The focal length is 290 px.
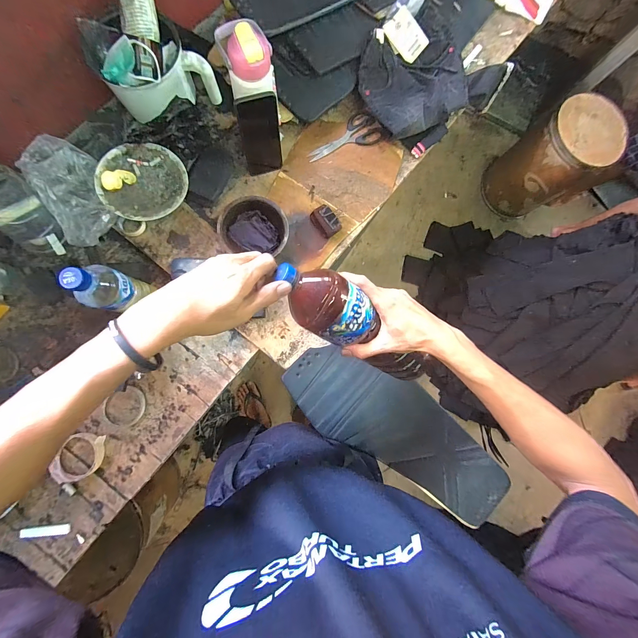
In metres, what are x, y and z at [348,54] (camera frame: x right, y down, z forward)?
(0.063, -0.565, 0.612)

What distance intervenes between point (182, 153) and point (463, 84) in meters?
0.679

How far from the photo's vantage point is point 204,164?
626 mm

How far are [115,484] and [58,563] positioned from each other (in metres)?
0.161

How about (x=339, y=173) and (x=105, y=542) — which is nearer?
(x=339, y=173)

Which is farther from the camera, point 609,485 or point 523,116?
point 523,116

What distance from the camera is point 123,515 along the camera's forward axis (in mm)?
920

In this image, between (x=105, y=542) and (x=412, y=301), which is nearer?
(x=412, y=301)

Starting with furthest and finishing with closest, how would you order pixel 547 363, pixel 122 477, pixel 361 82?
1. pixel 547 363
2. pixel 361 82
3. pixel 122 477

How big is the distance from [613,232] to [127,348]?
1509 mm

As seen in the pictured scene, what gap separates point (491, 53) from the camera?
2.503 ft

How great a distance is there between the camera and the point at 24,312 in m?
0.593

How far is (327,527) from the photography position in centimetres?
31.8

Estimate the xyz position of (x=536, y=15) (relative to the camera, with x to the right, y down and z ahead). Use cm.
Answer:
(59.5, -83.1, 78.6)

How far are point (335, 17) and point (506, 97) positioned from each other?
1.816m

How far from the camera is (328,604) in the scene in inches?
9.01

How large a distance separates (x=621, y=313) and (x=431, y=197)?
1010 mm

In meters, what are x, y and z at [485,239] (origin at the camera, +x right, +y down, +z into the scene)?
(0.891, -0.426, 1.534)

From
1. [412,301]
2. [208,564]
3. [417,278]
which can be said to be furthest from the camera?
[417,278]

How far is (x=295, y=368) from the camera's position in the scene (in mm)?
594

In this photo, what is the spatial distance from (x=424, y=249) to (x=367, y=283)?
1.346 metres

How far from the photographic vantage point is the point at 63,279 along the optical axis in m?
0.379

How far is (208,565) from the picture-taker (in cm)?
29.9
